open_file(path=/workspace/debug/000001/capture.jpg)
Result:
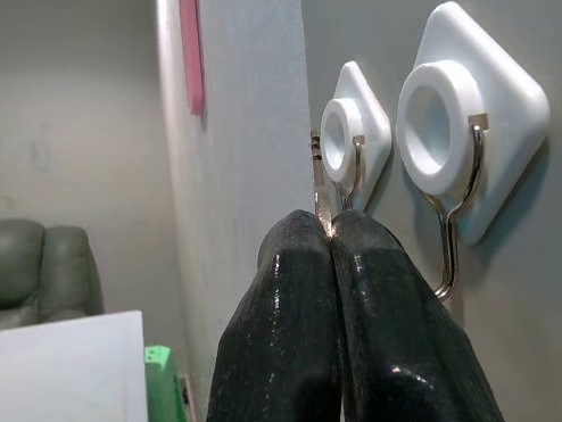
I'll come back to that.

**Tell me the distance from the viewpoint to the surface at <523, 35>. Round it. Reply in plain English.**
Its depth is about 3 inches.

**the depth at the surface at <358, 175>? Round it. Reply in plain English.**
Roughly 6 inches from the viewpoint.

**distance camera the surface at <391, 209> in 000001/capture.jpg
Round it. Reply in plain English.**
It's 6 inches away.

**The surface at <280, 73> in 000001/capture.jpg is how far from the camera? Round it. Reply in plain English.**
Estimated at 10 inches.

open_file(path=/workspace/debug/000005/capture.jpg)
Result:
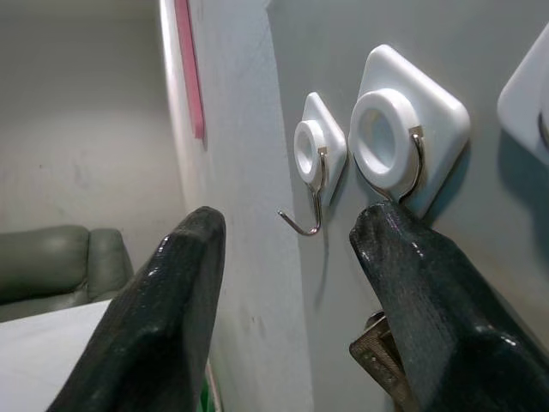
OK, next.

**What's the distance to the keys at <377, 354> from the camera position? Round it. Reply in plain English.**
4 inches.

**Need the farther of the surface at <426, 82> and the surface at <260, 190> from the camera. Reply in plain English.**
The farther one is the surface at <260, 190>.

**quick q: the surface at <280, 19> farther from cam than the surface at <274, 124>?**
no

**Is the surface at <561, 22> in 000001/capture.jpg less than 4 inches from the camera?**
yes

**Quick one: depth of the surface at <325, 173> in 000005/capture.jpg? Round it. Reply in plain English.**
I'd estimate 6 inches.

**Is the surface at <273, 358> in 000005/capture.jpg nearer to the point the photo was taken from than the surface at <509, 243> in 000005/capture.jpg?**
no

